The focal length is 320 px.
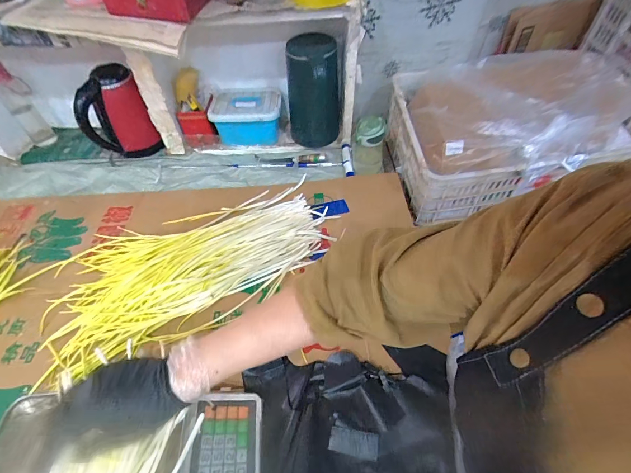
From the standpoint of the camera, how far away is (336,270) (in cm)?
35.7

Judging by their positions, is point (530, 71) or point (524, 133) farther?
point (530, 71)

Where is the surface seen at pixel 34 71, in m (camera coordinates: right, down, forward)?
(-0.771, -0.452, 0.883)

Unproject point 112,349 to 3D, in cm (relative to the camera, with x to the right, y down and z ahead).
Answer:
(-35.9, 20.0, 56.9)

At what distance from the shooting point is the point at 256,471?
45.4cm

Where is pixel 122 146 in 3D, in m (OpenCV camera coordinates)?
(-0.552, -0.257, 0.921)

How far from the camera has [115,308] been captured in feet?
1.976

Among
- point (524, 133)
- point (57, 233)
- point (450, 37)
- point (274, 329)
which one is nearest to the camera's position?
point (274, 329)

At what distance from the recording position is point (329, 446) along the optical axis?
0.476 metres

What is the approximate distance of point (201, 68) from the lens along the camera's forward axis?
0.888 meters

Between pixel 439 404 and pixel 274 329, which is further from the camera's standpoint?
pixel 439 404

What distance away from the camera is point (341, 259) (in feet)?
1.175

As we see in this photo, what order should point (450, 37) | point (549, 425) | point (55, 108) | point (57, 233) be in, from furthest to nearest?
point (55, 108) > point (450, 37) > point (57, 233) > point (549, 425)

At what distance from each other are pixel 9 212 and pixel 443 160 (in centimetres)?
110.9

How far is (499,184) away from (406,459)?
603 mm

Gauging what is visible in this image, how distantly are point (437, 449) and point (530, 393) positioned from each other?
302mm

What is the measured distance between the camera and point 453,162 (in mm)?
779

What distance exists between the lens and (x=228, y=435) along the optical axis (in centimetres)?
46.3

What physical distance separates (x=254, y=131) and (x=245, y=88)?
4.86 inches

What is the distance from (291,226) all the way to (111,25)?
0.524 m

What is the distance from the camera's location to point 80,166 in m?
0.926

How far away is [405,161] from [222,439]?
28.81 inches
